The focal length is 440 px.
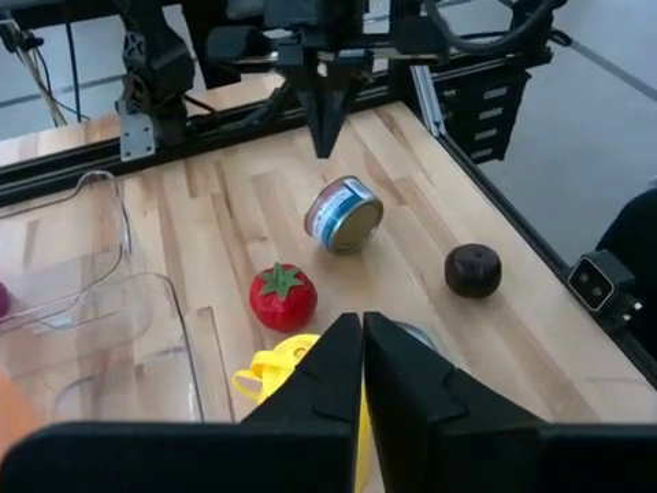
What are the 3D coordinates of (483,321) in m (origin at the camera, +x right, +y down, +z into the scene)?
(0.157, 0.076, 0.450)

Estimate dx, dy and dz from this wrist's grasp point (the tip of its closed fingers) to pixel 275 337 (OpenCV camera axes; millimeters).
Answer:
(-63, 73, 345)

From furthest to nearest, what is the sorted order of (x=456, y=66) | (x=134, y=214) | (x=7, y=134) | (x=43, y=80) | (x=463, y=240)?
(x=7, y=134)
(x=43, y=80)
(x=456, y=66)
(x=134, y=214)
(x=463, y=240)

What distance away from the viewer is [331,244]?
479 mm

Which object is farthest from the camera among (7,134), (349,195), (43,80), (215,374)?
(7,134)

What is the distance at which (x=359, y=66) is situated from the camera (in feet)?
1.082

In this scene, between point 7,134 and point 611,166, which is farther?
point 7,134

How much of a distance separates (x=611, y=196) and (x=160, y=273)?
1686 mm

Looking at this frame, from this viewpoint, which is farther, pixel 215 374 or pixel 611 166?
pixel 611 166

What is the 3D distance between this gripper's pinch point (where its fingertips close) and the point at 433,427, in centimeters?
5.0

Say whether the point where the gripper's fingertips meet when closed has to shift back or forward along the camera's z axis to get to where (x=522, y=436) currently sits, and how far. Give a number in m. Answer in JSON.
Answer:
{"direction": "back", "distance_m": 0.070}

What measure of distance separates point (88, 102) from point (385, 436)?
2838mm

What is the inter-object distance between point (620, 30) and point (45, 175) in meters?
2.923

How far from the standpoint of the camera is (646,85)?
2.095 metres

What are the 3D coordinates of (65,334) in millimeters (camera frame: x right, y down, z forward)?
(-285, 96, 471)

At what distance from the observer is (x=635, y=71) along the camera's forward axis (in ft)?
7.154

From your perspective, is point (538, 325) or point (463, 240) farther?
point (463, 240)

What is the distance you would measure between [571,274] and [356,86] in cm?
28.9

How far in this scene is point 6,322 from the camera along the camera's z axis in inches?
19.14

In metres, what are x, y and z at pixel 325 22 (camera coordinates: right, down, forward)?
(-0.002, -0.148, 0.293)

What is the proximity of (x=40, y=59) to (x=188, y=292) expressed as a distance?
2.894 ft

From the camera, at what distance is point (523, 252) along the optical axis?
50.4 cm

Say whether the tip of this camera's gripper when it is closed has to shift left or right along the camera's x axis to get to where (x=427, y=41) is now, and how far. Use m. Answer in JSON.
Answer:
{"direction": "right", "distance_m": 0.061}

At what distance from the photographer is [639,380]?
400 mm

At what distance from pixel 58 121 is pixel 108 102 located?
5.001 feet

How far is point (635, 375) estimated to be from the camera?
1.322 feet

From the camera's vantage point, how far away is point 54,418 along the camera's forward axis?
41.1 cm
